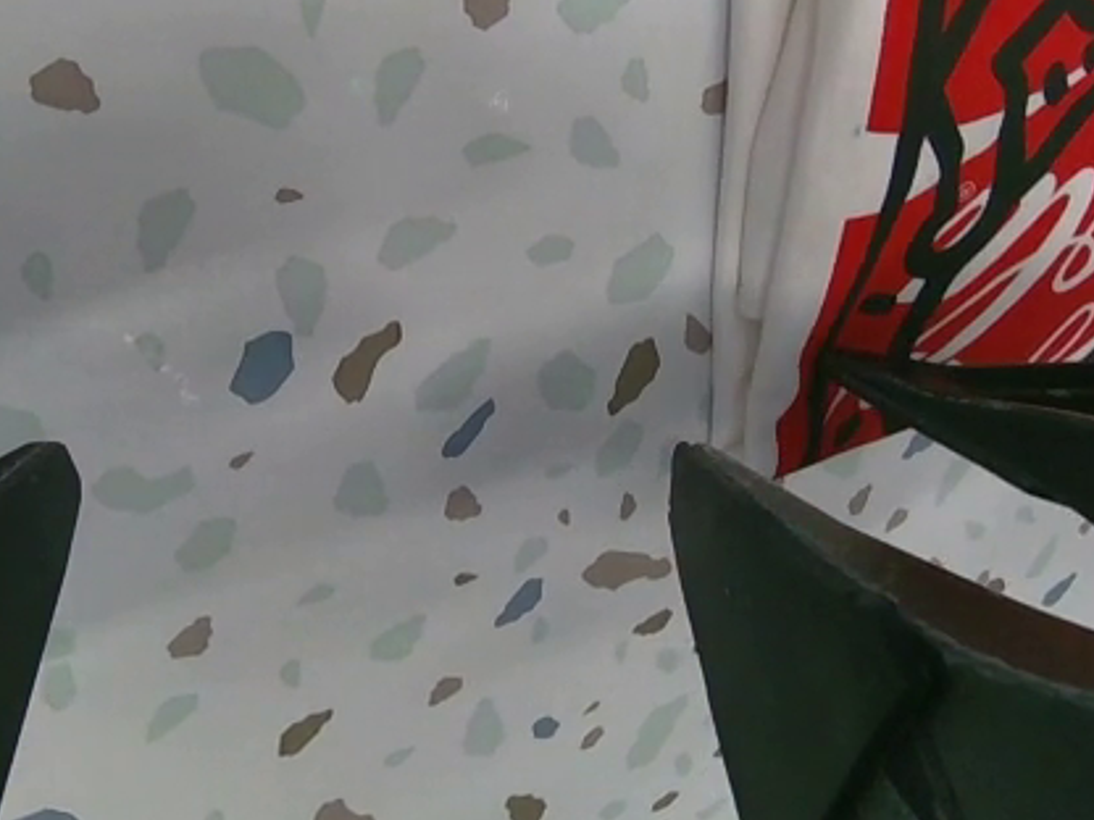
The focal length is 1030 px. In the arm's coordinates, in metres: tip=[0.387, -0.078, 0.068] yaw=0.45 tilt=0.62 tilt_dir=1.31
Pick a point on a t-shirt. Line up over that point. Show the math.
T-shirt: at (990, 151)
Spot straight below the gripper: (250, 316)
Gap right in the image ≈ 0.168 m
Gap up in the image ≈ 0.021 m
Image right, in the arm's axes = (cos(yaw), sin(yaw)) = (cos(0.45), sin(0.45)) = (0.900, 0.435)
Image up, in the arm's axes = (-sin(yaw), cos(yaw)) = (-0.435, 0.900)
Move = gap right * image right + gap up * image up = 0.168 * (0.900, 0.435) + 0.021 * (-0.435, 0.900) = (0.142, 0.092) m
Goal = tip + move = (0.387, -0.078) + (0.142, 0.092) = (0.529, 0.014) m
Distance to move = sqrt(0.142^2 + 0.092^2) = 0.169 m
Lined up before moving (within 0.02 m)? 0.169 >= 0.02, so no
